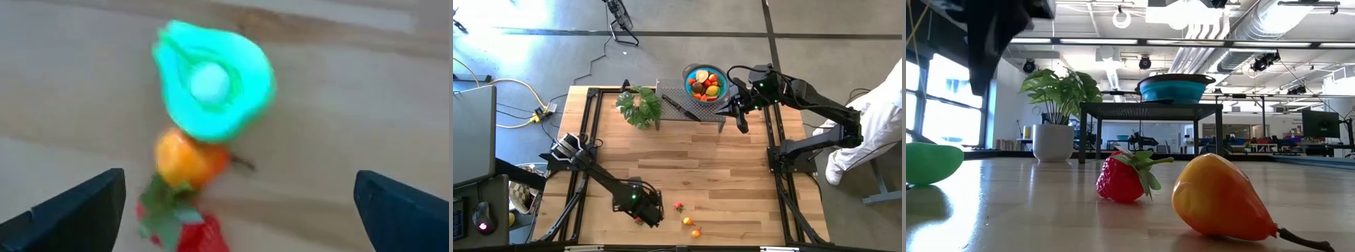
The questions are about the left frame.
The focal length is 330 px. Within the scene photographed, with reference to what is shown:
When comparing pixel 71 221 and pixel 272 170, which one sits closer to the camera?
pixel 71 221

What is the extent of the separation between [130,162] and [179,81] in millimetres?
58

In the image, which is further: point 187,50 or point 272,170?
point 272,170

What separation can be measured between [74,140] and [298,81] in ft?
0.40

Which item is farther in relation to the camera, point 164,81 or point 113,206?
point 164,81

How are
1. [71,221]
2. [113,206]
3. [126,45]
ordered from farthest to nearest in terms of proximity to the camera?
[126,45] > [113,206] > [71,221]

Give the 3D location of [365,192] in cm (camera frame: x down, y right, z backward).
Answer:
(2.0, 4.1, -9.9)

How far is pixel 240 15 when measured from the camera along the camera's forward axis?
0.16 metres

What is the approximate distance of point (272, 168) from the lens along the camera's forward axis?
18.2cm

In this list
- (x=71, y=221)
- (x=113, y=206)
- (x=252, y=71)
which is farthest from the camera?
(x=252, y=71)

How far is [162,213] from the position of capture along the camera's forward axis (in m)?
0.15

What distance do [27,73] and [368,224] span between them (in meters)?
0.17

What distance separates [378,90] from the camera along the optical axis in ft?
0.57

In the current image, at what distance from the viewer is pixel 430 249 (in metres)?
0.07

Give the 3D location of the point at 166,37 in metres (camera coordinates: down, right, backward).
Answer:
(-0.042, -0.027, -0.155)

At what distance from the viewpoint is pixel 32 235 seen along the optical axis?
60 mm

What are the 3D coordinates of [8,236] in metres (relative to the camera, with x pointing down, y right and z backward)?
(0.021, -0.041, -0.060)

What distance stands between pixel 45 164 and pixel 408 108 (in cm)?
19.7

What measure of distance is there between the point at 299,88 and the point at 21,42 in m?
0.14

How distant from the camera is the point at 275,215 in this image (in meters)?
0.19

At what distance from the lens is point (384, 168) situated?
0.603 feet

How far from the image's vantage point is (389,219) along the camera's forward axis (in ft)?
0.29

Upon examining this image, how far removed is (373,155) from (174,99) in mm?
111
